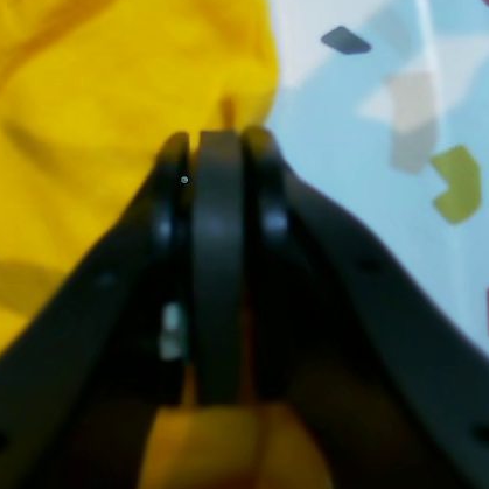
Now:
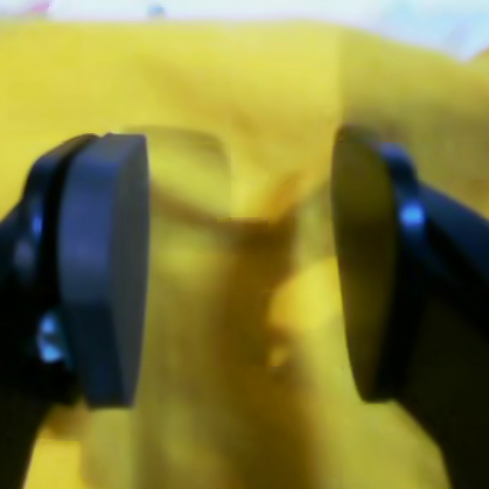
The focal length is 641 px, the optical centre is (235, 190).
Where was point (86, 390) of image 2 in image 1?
on the gripper
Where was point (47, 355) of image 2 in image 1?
on the gripper
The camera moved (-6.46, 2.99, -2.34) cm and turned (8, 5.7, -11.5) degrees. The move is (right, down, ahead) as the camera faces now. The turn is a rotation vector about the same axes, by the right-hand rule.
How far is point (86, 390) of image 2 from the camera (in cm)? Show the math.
Same point in image 1: it moves with the camera, so can't triangulate
Estimated depth ≈ 9.4 cm
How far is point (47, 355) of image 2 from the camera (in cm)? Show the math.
Same point in image 1: it moves with the camera, so can't triangulate
Estimated depth ≈ 8.9 cm
